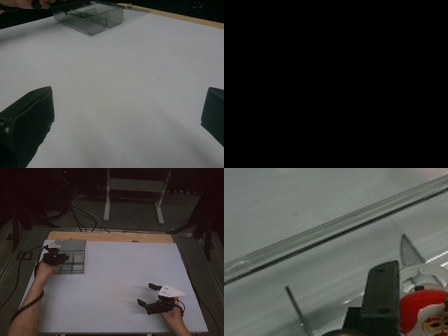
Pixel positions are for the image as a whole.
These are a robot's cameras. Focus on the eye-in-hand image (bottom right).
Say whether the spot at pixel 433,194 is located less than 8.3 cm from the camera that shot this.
No
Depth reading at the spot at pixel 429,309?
Roughly 8.1 cm.
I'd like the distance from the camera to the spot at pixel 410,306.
The depth is 8.4 cm.
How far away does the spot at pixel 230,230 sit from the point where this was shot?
That's 19.6 cm.
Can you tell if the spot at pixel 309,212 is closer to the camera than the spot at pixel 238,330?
No
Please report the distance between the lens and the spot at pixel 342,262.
Roughly 17.8 cm from the viewpoint.
